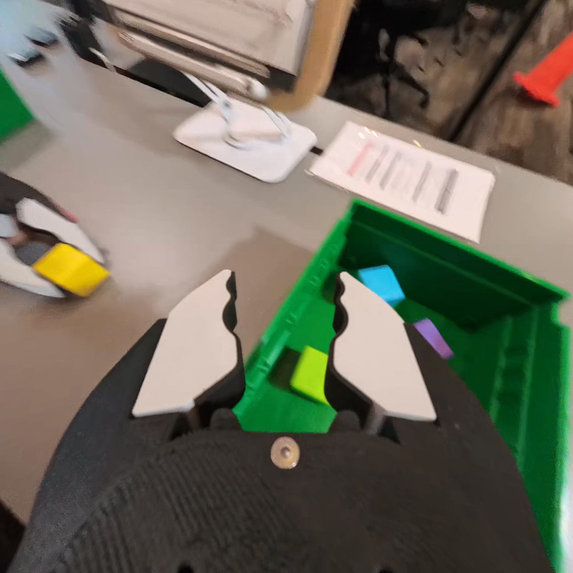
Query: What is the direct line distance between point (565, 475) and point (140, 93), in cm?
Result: approximately 79.4 centimetres
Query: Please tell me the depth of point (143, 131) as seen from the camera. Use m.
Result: approximately 0.449 metres
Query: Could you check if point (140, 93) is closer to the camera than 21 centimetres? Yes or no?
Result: no
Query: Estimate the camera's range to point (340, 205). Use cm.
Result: approximately 39.0 centimetres
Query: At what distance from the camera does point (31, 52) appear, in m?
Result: approximately 0.527 metres
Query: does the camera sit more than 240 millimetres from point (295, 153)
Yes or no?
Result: yes
